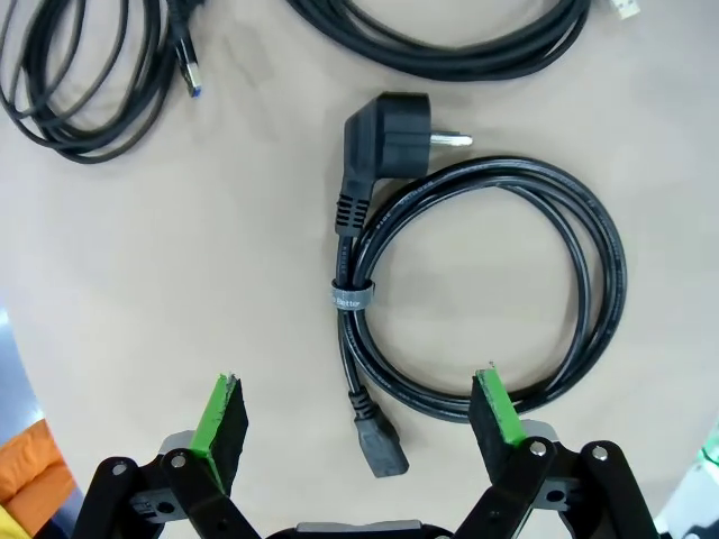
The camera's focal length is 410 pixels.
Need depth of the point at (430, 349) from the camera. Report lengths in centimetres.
22.0 centimetres

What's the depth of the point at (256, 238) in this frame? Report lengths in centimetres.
20.7 centimetres

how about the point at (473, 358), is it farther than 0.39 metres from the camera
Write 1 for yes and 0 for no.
0

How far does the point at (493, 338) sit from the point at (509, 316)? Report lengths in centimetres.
1.6 centimetres

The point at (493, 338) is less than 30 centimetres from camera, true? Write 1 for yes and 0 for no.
1

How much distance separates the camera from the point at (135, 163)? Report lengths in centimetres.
19.8 centimetres

